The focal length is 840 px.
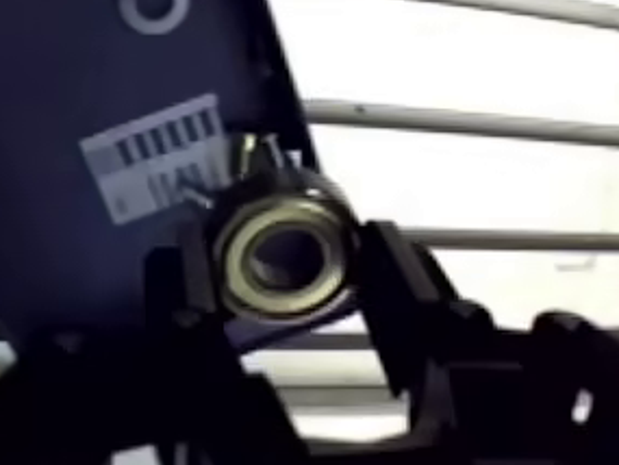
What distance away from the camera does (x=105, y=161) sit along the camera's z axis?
0.942 ft

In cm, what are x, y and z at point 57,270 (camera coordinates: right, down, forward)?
(-9.3, 1.5, 30.1)

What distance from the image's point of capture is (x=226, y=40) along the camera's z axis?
0.914 feet

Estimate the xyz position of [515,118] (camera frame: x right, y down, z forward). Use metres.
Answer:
(0.085, -0.045, 0.333)

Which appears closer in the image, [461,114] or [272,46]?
[272,46]

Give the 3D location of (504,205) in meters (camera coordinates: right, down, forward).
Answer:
(0.082, -0.010, 0.344)

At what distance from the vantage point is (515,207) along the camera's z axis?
346 millimetres

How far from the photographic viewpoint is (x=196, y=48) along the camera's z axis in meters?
0.277

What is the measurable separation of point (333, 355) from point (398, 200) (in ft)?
0.245

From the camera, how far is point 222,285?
17.6 centimetres

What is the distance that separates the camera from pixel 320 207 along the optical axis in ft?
0.577

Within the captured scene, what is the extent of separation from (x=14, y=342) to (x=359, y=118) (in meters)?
0.153

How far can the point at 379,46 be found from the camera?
300 mm

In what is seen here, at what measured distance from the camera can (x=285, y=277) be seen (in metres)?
0.181

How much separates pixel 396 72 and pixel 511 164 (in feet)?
0.220

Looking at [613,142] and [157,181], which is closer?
[157,181]

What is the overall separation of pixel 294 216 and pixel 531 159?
0.191 m

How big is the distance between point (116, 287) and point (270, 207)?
153mm

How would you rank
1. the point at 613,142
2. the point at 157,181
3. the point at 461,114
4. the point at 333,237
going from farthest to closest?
the point at 613,142
the point at 461,114
the point at 157,181
the point at 333,237

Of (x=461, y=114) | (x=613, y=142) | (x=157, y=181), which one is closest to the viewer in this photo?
(x=157, y=181)

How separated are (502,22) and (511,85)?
0.085ft

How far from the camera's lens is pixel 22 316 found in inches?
11.85

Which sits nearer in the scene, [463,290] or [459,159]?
[459,159]
